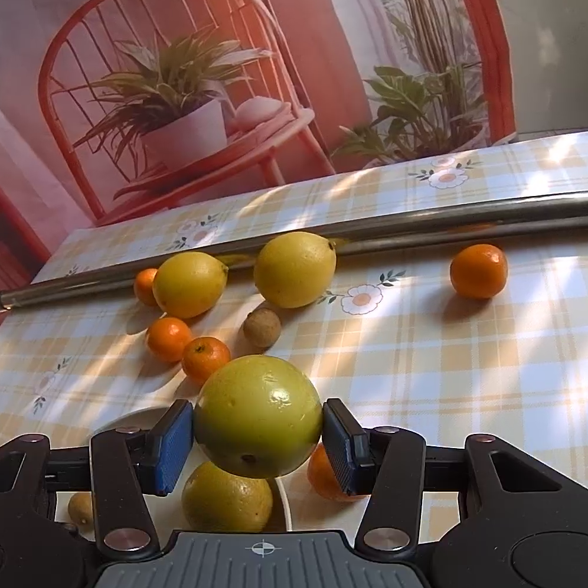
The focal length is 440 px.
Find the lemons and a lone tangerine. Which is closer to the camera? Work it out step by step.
Lemons: pixel (190, 284), depth ≈ 34.9 cm
Lone tangerine: pixel (479, 271), depth ≈ 25.1 cm
Compare the depths: 25.1 < 34.9
Closer to the camera: lone tangerine
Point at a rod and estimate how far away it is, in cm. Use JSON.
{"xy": [456, 222], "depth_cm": 29.5}
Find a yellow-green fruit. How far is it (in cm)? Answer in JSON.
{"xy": [226, 497], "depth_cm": 19.9}
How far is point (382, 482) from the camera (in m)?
0.074
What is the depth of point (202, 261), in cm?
35.7
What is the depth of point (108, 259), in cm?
54.3
